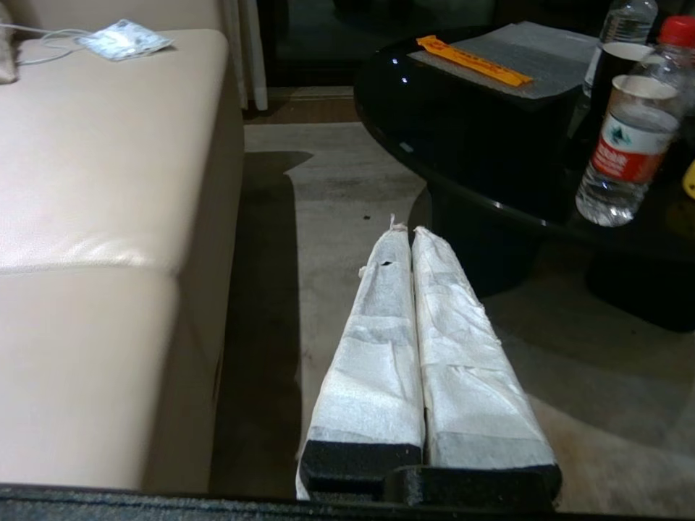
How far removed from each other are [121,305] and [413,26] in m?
1.705

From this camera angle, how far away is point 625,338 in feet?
3.117

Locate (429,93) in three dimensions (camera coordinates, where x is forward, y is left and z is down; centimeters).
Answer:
(82.7, -14.5, -29.4)

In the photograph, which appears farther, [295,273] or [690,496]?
[295,273]

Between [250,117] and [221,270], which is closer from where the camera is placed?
[221,270]

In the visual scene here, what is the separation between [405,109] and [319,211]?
0.544 metres

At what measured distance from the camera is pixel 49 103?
744mm

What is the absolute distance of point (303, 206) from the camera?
1296 mm

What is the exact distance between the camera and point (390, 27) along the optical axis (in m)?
1.797

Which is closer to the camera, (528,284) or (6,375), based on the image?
(6,375)

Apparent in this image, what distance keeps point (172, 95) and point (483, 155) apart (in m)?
0.504

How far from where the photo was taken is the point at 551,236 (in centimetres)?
53.5

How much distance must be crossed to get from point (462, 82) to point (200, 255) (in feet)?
1.922

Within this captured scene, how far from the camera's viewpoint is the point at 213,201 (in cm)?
69.9

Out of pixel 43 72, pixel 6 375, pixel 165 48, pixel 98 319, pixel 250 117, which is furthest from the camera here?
pixel 250 117

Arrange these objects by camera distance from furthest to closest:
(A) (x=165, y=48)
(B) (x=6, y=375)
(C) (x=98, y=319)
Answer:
(A) (x=165, y=48)
(C) (x=98, y=319)
(B) (x=6, y=375)

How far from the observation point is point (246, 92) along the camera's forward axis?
5.597ft

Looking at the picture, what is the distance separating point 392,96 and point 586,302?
2.064ft

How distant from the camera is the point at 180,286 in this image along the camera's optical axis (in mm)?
497

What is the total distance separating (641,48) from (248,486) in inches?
36.35

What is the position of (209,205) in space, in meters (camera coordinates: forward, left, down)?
(0.660, 0.192, -0.077)

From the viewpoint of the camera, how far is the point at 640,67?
0.445m

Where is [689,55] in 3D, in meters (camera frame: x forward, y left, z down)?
(0.420, -0.314, -0.188)
